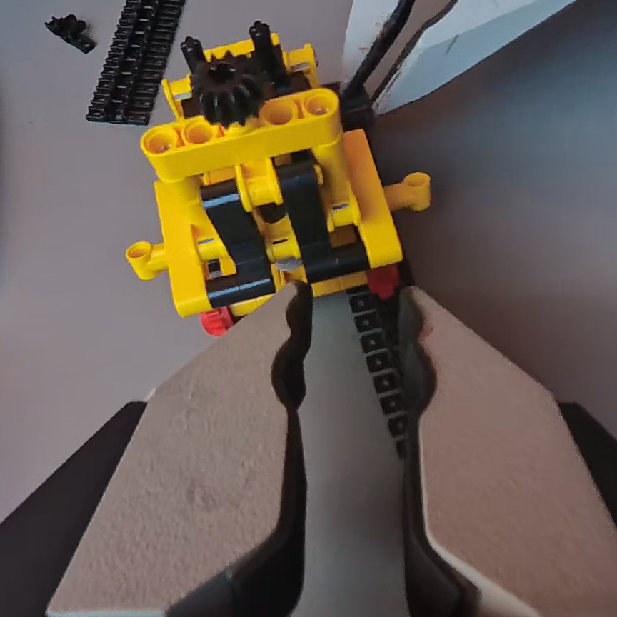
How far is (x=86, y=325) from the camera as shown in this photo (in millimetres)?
180

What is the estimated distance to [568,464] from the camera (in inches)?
3.09

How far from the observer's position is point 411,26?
0.22 metres

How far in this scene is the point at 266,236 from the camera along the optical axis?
0.14 metres

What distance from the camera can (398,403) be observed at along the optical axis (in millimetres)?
161

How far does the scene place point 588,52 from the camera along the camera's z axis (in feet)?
0.69

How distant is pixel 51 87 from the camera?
0.22 meters

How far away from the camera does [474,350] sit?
104 millimetres

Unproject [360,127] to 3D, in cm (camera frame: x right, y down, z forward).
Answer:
(1.7, -5.2, 17.2)

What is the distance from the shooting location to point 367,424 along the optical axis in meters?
0.16
